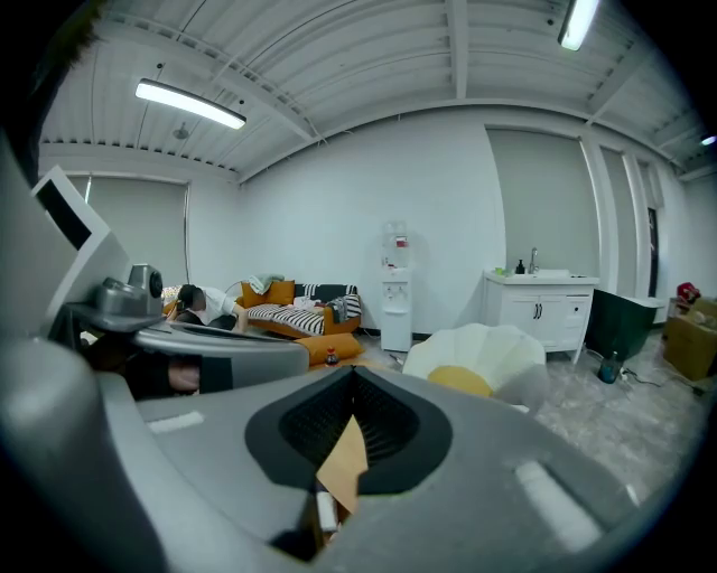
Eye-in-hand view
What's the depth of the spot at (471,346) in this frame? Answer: Depth: 99.9 cm.
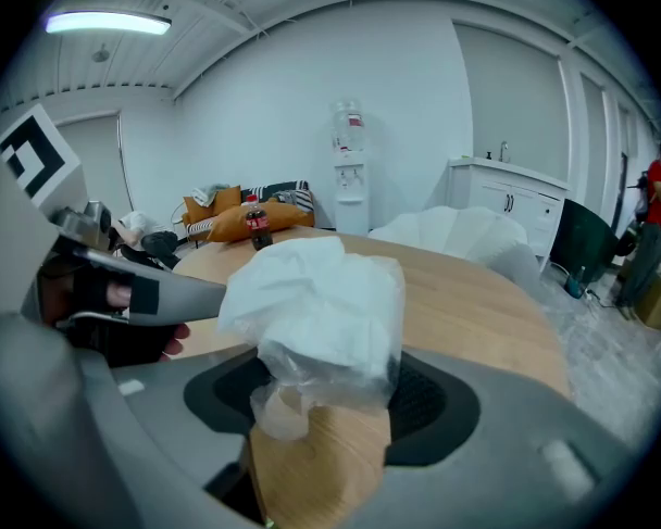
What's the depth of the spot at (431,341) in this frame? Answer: Depth: 16.8 cm.
